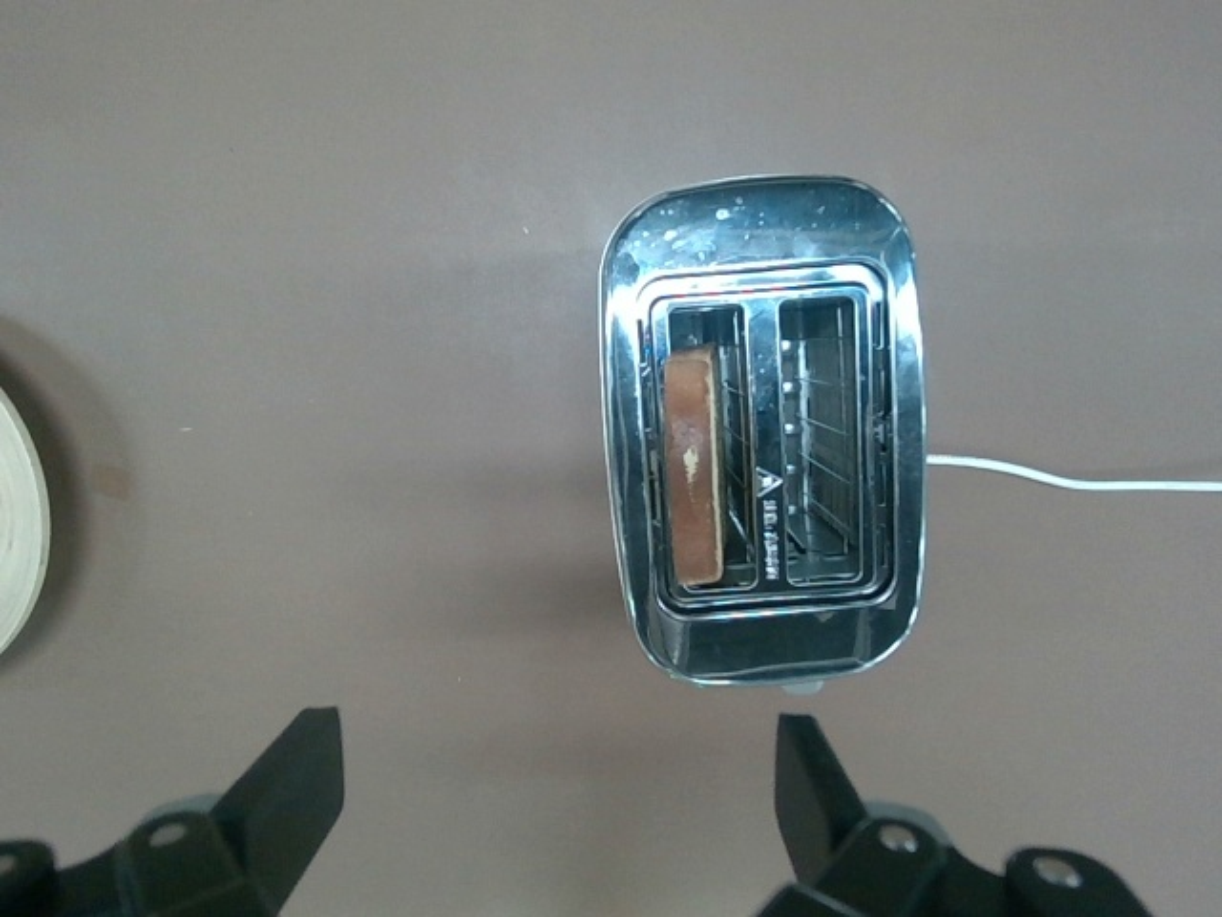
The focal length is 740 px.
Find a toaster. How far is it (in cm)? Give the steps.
Location: (764, 287)
Opposite edges: (752, 179), (778, 683)
Span in pixels = sqrt((778 - 752)**2 + (683 - 179)**2) = 505 px
Actual span ~ 24.8 cm
Distance from the camera = focal length * actual span / span in pixels = 740 * 24.8 / 505 = 36.3 cm
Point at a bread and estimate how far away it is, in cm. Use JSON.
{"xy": [694, 470], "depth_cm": 31.2}
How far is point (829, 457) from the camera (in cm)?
42.0
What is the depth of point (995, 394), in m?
0.533
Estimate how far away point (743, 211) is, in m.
0.342
